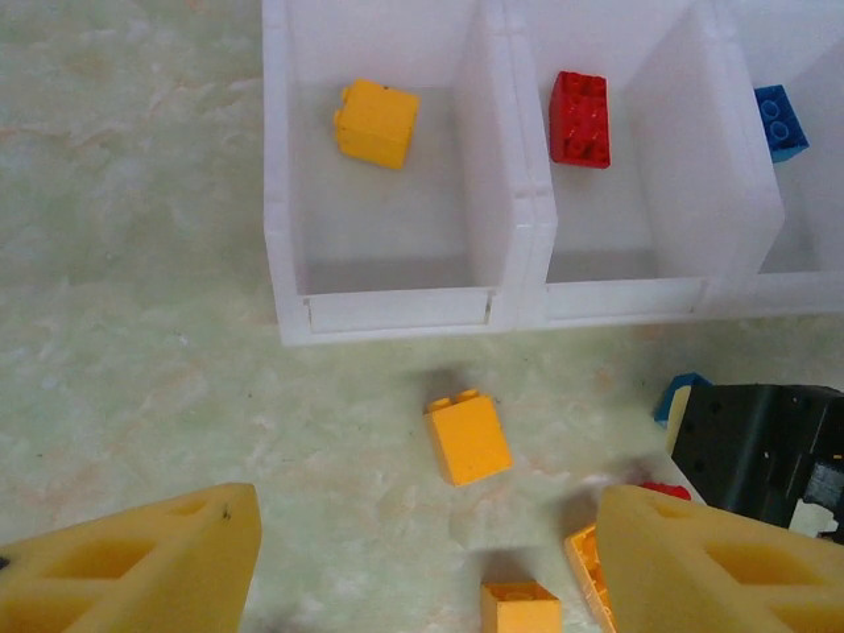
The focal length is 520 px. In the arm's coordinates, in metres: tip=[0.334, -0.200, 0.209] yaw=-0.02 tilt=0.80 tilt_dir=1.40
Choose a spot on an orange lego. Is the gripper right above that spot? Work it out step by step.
Orange lego: pixel (467, 435)
Where the gripper would land: (370, 467)
Gap right in the picture ≈ 0.046 m
Gap up in the picture ≈ 0.017 m
Picture right, in the arm's axes = (cos(yaw), sin(yaw)) = (cos(-0.02), sin(-0.02)) = (1.000, -0.020)
Picture up, in the arm's axes = (-sin(yaw), cos(yaw)) = (0.020, 1.000)
Move = gap right × picture right + gap up × picture up = 0.046 × (1.000, -0.020) + 0.017 × (0.020, 1.000) = (0.046, 0.016) m
New position = tip + move = (0.334, -0.200) + (0.046, 0.016) = (0.380, -0.184) m
Length of the move = √(0.046² + 0.016²) = 0.049 m
Lined up (within 0.02 m)? 0.049 ≥ 0.02, so no
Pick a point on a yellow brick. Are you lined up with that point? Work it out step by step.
Yellow brick: pixel (373, 124)
Where the gripper would land: (370, 467)
Gap right in the picture ≈ -0.010 m
Gap up in the picture ≈ 0.184 m
Picture right, in the arm's axes = (cos(yaw), sin(yaw)) = (cos(-0.02), sin(-0.02)) = (1.000, -0.020)
Picture up, in the arm's axes = (-sin(yaw), cos(yaw)) = (0.020, 1.000)
Move = gap right × picture right + gap up × picture up = -0.010 × (1.000, -0.020) + 0.184 × (0.020, 1.000) = (-0.006, 0.184) m
New position = tip + move = (0.334, -0.200) + (-0.006, 0.184) = (0.328, -0.016) m
Length of the move = √((-0.006)² + 0.184²) = 0.184 m
Lined up (within 0.02 m)? 0.184 ≥ 0.02, so no
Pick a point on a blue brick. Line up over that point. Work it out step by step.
Blue brick: pixel (783, 132)
Where the gripper would land: (370, 467)
Gap right in the picture ≈ 0.263 m
Gap up in the picture ≈ 0.219 m
Picture right, in the arm's axes = (cos(yaw), sin(yaw)) = (cos(-0.02), sin(-0.02)) = (1.000, -0.020)
Picture up, in the arm's axes = (-sin(yaw), cos(yaw)) = (0.020, 1.000)
Move = gap right × picture right + gap up × picture up = 0.263 × (1.000, -0.020) + 0.219 × (0.020, 1.000) = (0.267, 0.214) m
New position = tip + move = (0.334, -0.200) + (0.267, 0.214) = (0.601, 0.014) m
Length of the move = √(0.267² + 0.214²) = 0.342 m
Lined up before the move (within 0.02 m)? 0.342 ≥ 0.02, so no
